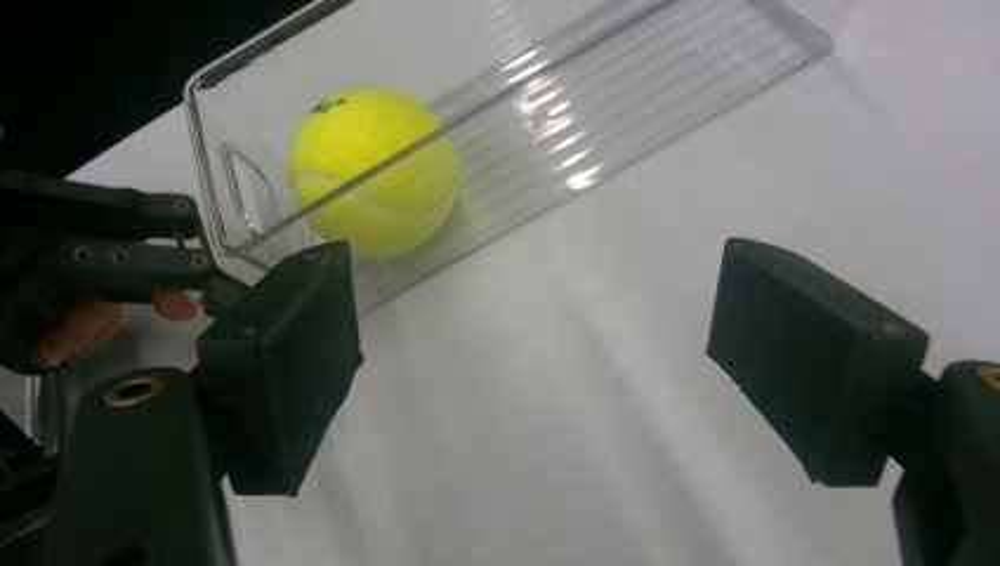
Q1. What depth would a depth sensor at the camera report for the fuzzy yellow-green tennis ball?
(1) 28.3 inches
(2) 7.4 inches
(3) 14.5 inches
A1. (2) 7.4 inches

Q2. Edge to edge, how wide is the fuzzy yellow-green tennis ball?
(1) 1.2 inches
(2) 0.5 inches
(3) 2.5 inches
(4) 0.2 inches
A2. (3) 2.5 inches

